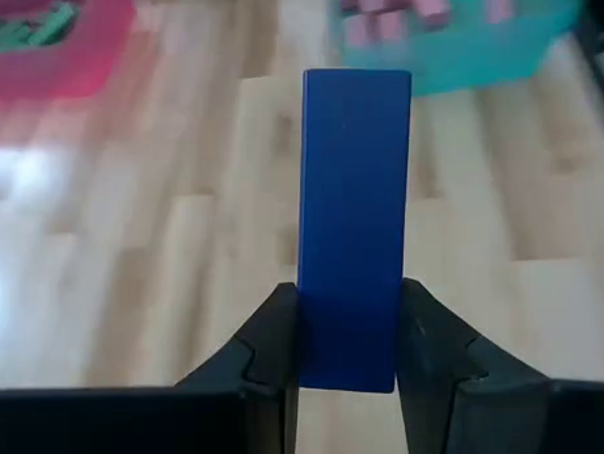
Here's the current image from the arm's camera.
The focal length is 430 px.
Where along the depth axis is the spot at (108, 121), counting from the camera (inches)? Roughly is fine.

The camera is 18 in from the spot at (108, 121).

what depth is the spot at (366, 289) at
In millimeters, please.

Around 94 mm.

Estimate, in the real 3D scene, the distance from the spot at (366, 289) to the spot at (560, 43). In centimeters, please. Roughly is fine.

About 42 cm apart.

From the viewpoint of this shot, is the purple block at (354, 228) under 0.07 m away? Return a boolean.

False

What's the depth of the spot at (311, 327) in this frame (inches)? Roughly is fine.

The spot at (311, 327) sits about 4 in away.

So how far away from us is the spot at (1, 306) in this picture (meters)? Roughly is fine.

It's about 0.35 m away.

